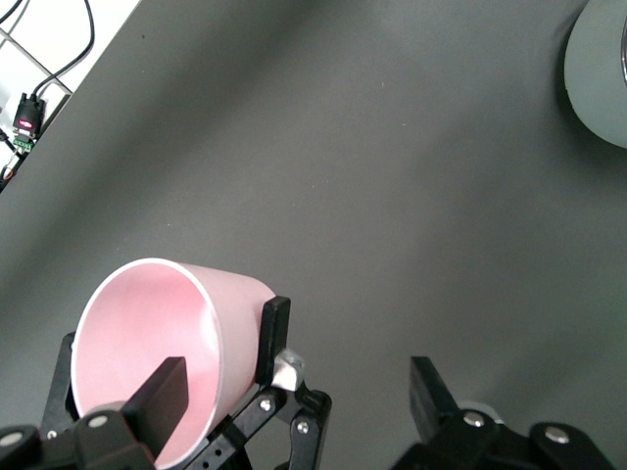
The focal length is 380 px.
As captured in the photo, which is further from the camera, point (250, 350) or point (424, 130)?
point (424, 130)

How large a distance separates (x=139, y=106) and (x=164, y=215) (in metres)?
0.175

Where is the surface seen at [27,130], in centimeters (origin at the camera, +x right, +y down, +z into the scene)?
(-46.2, -17.0, 60.1)

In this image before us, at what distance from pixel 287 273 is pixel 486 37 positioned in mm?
459

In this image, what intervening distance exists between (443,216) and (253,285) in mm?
425

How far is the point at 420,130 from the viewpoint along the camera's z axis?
1.858 ft

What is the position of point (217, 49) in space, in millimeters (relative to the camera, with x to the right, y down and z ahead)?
(-149, -280, 563)

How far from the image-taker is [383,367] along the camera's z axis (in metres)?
0.652

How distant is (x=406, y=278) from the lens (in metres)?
0.616

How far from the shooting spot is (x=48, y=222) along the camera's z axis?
0.641 metres

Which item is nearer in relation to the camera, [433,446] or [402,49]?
[433,446]

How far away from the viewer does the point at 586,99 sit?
49.0 centimetres

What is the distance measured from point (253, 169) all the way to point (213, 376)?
41.1cm

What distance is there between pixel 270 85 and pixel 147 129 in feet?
0.684

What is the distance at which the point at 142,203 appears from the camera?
622 mm

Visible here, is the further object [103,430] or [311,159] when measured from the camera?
[311,159]

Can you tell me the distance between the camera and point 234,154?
1.950ft

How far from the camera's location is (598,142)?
0.551 meters

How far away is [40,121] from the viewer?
60.8cm

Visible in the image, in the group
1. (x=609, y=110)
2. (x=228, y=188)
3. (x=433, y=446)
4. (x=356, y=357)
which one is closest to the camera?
(x=433, y=446)

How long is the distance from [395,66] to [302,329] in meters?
0.442

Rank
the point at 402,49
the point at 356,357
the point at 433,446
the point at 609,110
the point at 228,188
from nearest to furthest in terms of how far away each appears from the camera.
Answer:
the point at 433,446, the point at 609,110, the point at 402,49, the point at 228,188, the point at 356,357

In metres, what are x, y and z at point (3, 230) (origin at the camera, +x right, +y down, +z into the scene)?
(-0.543, -0.010, 0.651)
